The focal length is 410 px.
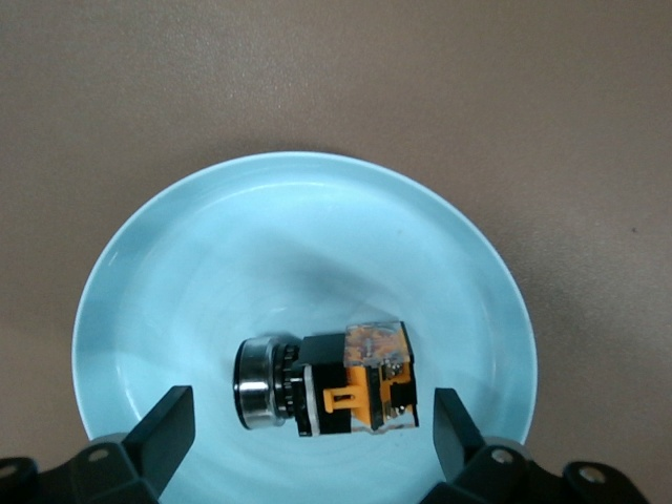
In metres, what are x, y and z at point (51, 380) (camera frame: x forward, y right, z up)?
(0.187, -0.134, -0.058)

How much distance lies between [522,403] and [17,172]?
227 millimetres

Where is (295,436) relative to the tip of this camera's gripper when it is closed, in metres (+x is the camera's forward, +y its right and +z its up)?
(0.021, -0.010, -0.020)

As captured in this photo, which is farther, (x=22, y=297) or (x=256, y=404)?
(x=22, y=297)

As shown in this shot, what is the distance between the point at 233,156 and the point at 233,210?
2.2cm

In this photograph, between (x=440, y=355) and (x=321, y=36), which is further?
(x=440, y=355)

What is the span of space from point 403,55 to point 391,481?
183 mm

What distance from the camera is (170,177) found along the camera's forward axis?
0.545 feet

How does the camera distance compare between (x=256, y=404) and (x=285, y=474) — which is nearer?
(x=256, y=404)

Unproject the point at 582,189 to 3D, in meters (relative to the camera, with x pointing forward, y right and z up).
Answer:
(0.162, 0.097, 0.027)

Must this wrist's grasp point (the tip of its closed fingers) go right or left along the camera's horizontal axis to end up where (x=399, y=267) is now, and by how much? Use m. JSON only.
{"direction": "right", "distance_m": 0.035}

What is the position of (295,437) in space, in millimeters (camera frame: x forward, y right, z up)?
(186, -20, -83)

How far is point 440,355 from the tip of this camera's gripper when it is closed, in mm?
58

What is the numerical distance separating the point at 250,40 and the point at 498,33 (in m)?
0.093

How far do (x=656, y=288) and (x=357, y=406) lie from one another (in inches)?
5.34

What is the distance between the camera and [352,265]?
6.58 inches

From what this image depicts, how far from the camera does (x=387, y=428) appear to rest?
151 millimetres

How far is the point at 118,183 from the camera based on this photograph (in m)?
0.167

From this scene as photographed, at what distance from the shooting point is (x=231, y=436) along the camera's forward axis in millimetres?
187

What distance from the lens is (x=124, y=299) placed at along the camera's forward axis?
0.168 m

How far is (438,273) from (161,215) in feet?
0.365

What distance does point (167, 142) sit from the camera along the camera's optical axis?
0.163m

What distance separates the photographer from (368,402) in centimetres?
14.3

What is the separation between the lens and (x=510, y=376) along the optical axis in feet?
0.545

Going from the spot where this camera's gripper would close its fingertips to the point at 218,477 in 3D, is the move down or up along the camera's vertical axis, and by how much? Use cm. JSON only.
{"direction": "down", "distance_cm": 4.2}
